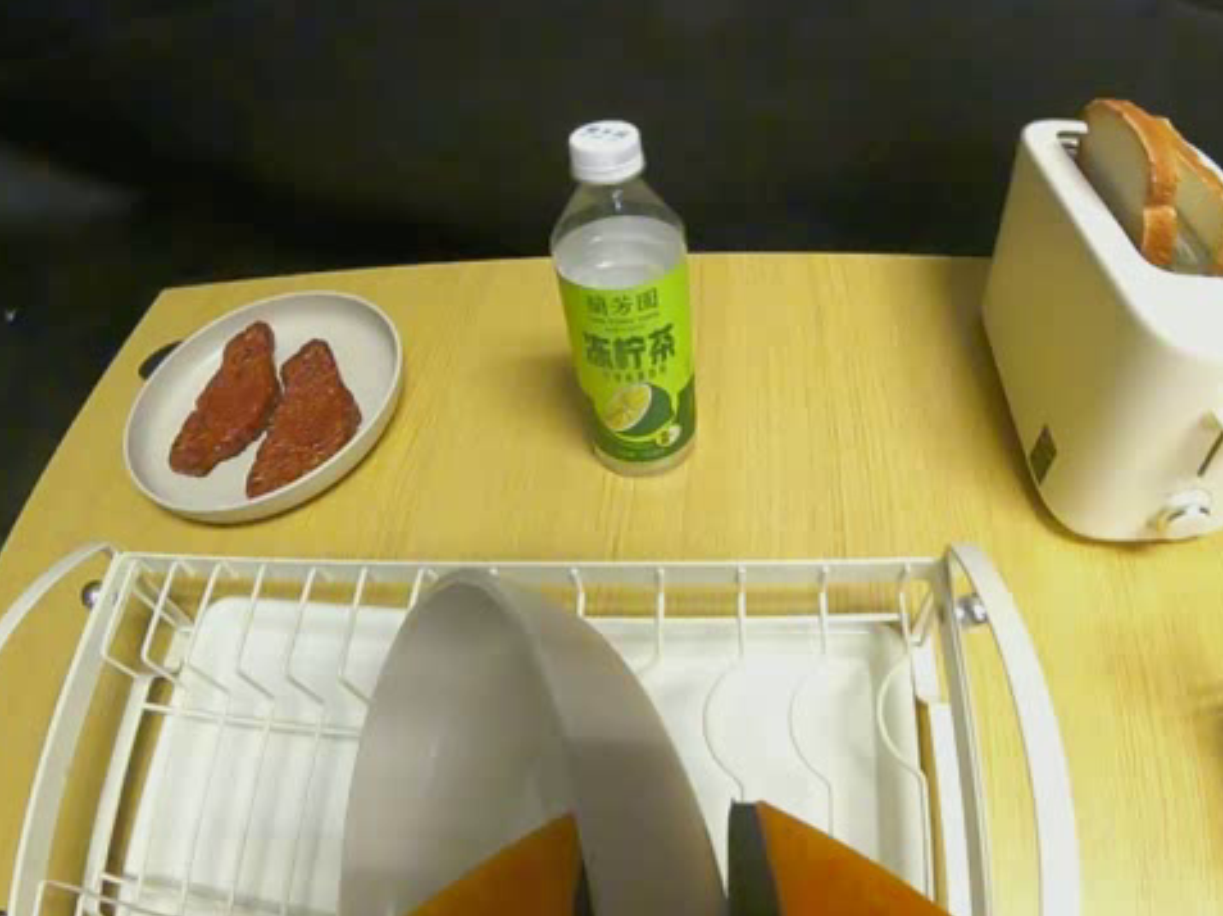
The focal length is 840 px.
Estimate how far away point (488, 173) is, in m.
0.587
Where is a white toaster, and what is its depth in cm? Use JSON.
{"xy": [1160, 363], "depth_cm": 31.2}
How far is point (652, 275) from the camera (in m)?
0.359
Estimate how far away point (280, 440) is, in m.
0.466
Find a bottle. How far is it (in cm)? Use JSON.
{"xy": [624, 234], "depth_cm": 34.7}
